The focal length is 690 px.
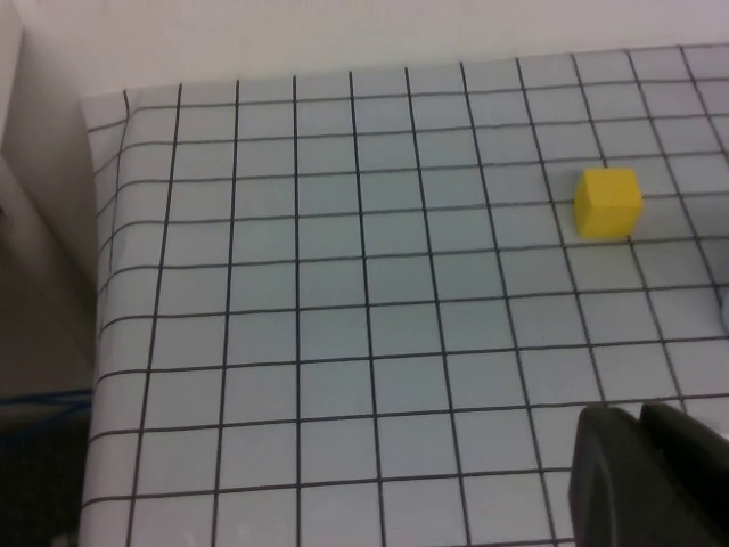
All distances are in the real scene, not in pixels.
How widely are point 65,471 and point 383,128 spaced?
3.159 feet

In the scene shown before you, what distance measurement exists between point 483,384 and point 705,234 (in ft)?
0.750

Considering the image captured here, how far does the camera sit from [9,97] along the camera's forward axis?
0.547 meters

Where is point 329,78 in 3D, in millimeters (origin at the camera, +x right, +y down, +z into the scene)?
(-37, -195, 669)

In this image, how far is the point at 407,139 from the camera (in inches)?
24.44

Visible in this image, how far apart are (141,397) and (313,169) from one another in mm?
242

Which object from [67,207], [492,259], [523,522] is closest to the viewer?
[523,522]

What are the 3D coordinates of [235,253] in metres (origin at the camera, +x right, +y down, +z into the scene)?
(-0.106, -0.022, 0.551)

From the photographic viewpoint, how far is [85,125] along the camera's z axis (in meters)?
0.644

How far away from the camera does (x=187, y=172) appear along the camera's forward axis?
602mm

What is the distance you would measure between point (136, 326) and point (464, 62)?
39.4 centimetres

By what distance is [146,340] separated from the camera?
1.650 ft

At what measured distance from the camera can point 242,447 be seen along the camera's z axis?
45.8cm

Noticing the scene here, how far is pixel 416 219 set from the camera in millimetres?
568

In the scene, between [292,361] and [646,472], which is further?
[292,361]

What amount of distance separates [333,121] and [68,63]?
9.34 inches

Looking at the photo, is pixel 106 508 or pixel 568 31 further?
pixel 568 31

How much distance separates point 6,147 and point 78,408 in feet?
2.463

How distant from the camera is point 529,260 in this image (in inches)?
21.35

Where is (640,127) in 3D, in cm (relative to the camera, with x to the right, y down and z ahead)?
(24.3, -13.7, 62.5)

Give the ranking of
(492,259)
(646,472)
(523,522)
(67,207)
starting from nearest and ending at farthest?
(646,472) → (523,522) → (492,259) → (67,207)

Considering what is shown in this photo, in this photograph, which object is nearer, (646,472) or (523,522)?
(646,472)

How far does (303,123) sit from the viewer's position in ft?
2.082
